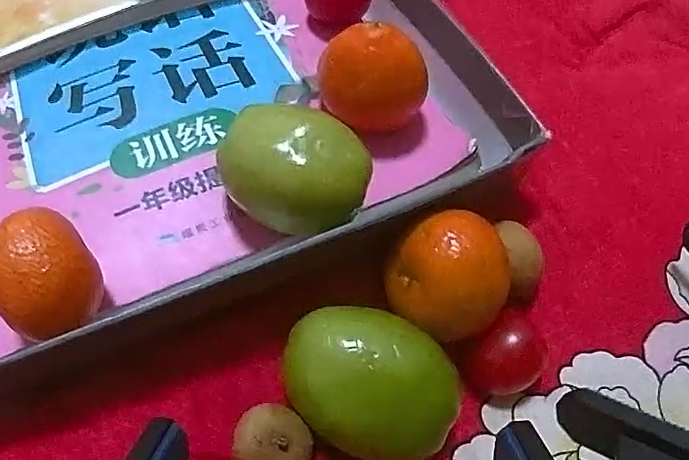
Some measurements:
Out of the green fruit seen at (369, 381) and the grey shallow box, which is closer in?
green fruit
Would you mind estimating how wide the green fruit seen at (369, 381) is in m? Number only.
0.053
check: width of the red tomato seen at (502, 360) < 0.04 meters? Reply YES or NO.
YES
